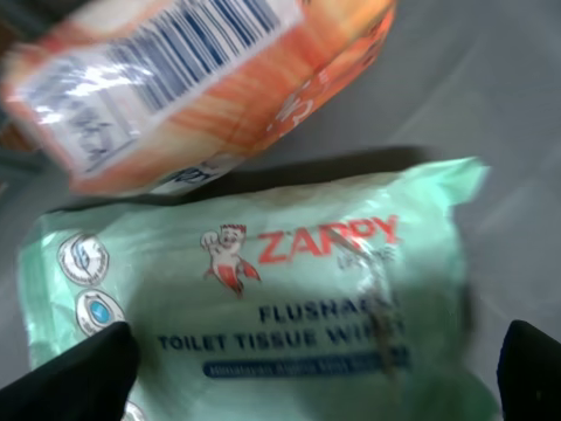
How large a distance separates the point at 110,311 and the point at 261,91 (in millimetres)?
68

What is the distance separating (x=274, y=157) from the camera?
11.1 cm

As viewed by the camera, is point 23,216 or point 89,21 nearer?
point 89,21

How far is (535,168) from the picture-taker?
0.10 meters

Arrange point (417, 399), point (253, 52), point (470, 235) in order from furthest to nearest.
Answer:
point (470, 235) → point (417, 399) → point (253, 52)

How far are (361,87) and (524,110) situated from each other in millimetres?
46

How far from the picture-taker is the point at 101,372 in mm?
79

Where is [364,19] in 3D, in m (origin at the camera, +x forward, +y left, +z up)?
(0.066, -0.015, 0.033)

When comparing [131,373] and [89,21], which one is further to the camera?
[131,373]

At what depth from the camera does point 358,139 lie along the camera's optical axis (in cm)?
10.8

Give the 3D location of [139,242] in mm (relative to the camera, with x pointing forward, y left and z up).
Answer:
(95, 35, -8)

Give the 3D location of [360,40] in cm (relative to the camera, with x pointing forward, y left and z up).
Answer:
(7.4, -1.6, 3.4)

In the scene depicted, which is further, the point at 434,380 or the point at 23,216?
the point at 23,216

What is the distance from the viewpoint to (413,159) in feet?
0.35

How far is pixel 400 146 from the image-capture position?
0.352ft

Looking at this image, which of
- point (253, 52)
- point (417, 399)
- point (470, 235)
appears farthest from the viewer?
point (470, 235)

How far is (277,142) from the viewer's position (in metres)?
0.11

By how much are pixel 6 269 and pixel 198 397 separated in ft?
0.25

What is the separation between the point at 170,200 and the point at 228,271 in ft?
0.12

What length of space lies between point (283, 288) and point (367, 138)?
0.05 metres

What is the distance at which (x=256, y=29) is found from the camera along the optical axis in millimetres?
61

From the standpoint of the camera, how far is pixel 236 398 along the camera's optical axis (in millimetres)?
89

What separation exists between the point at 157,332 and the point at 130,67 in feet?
0.20
